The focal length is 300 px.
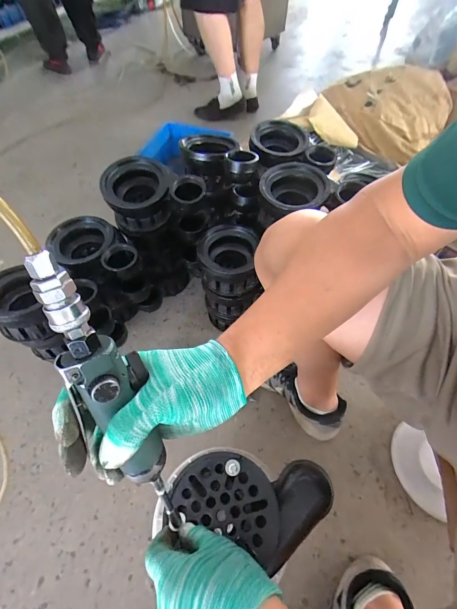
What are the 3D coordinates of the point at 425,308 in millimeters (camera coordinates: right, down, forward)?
(242, 4, 368)

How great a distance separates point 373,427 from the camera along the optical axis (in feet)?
2.279

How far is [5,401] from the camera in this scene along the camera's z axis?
2.364 feet

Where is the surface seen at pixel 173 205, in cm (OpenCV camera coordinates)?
(-12.0, -21.6, 65.1)

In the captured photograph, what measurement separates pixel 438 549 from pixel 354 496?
0.534ft

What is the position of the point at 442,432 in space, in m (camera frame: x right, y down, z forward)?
(0.284, 0.170, 0.397)

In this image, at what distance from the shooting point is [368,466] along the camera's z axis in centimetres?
65.7

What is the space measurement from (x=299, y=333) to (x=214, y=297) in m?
0.440

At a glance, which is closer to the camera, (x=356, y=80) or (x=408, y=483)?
(x=408, y=483)

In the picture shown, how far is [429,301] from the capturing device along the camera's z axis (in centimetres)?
36.8

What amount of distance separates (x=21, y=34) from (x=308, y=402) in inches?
90.63

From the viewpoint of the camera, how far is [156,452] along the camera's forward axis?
10.42 inches

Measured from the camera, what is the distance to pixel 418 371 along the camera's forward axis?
1.298 feet

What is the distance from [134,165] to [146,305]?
0.329 meters

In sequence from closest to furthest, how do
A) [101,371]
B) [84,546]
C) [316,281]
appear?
[101,371] → [316,281] → [84,546]

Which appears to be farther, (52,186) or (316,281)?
(52,186)

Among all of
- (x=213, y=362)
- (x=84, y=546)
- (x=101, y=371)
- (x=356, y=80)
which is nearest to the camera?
(x=101, y=371)

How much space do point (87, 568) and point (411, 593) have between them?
592mm

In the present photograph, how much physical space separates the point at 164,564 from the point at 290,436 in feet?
1.560

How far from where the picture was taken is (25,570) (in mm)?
556

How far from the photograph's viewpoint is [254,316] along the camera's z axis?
0.279 m

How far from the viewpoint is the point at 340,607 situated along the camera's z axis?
1.538 ft

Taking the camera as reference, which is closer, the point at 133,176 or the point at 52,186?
the point at 133,176
